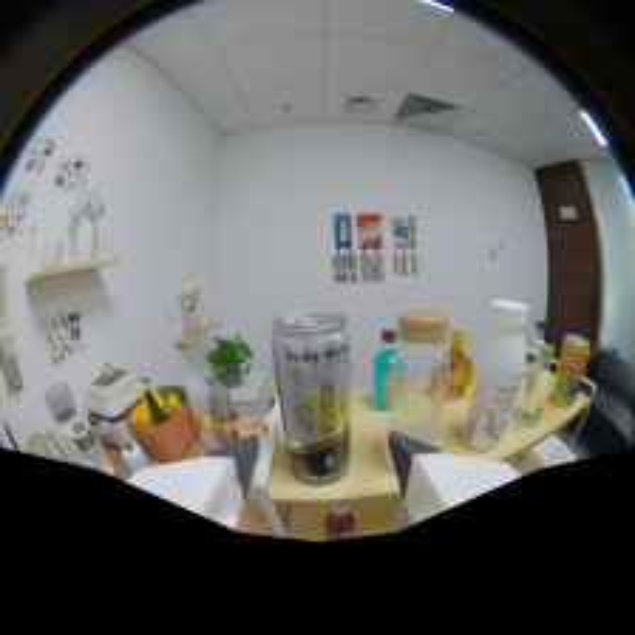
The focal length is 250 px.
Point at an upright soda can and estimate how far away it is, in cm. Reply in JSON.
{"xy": [313, 398], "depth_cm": 15.5}
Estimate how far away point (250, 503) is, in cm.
44.4
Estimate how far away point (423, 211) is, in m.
1.829
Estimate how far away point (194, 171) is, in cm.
132.8
